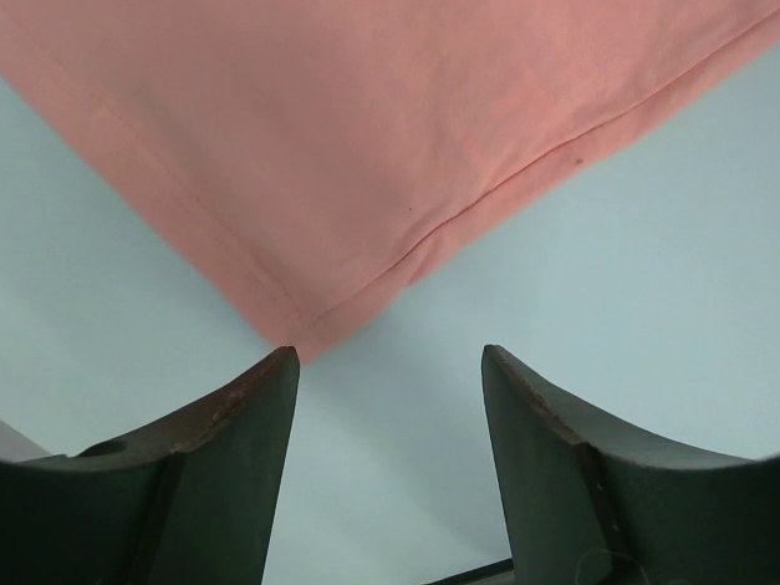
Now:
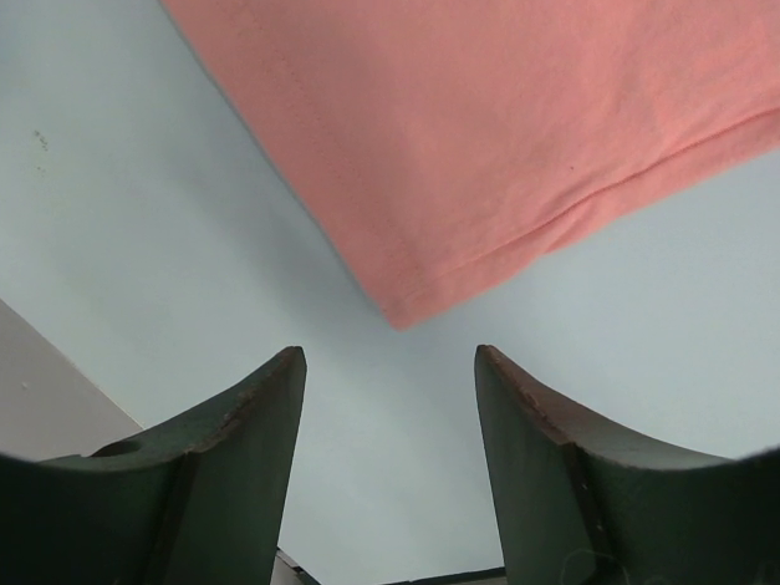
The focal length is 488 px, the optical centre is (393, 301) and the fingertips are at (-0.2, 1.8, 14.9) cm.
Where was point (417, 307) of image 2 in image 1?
[308, 346]
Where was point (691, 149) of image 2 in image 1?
[507, 182]
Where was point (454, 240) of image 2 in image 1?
[327, 284]
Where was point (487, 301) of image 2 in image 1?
[366, 335]
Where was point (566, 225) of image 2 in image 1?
[419, 259]
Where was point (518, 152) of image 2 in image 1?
[361, 201]
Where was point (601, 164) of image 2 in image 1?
[435, 203]
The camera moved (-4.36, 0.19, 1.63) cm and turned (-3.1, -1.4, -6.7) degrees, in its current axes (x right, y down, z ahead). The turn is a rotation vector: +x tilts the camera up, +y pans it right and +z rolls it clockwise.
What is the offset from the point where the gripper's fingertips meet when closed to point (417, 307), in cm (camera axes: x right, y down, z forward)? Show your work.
Match in image 1: (308, 346)
Lens distortion: small
Without the rotation = (308, 346) rotated by (3.1, 1.4, 6.7) degrees = (317, 310)
Disparity in x = 317 - 417 = -100 px
Pixels from centre = 317 - 393 = -76 px
Depth = (focal length · move right - pixels from centre · move ahead) / disparity = (488 · (-4.36) - (-76) · 1.63) / (-100) = (-2127.68 - (-123.88)) / (-100) = -2003.8 / (-100) = 20.0 cm
Right of the camera = (x - centre x) · depth / focal length = (417 - 393) · 20.0 / 488 = 1.0 cm
Down from the camera = (y - centre y) · depth / focal length = (307 - 301) · 20.0 / 488 = 0.2 cm
Offset = (right, down, depth) - fingertips = (1.0, 0.2, 20.0) - (-0.2, 1.8, 14.9) = (1.2, -1.6, 5.1) cm
Between the fingers? no
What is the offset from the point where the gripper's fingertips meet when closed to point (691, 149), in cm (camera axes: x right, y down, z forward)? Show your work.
Match in image 1: (507, 182)
Lens distortion: small
Without the rotation = (507, 182) rotated by (3.1, 1.4, 6.7) degrees = (536, 168)
Disparity in x = 536 - 691 = -155 px
Pixels from centre = 536 - 393 = 143 px
Depth = (focal length · move right - pixels from centre · move ahead) / disparity = (488 · (-4.36) - 143 · 1.63) / (-155) = (-2127.68 - 233.09) / (-155) = -2360.77 / (-155) = 15.2 cm
Right of the camera = (x - centre x) · depth / focal length = (691 - 393) · 15.2 / 488 = 9.3 cm
Down from the camera = (y - centre y) · depth / focal length = (149 - 301) · 15.2 / 488 = -4.7 cm
Offset = (right, down, depth) - fingertips = (9.3, -4.7, 15.2) - (-0.2, 1.8, 14.9) = (9.5, -6.5, 0.3) cm
Between the fingers? no
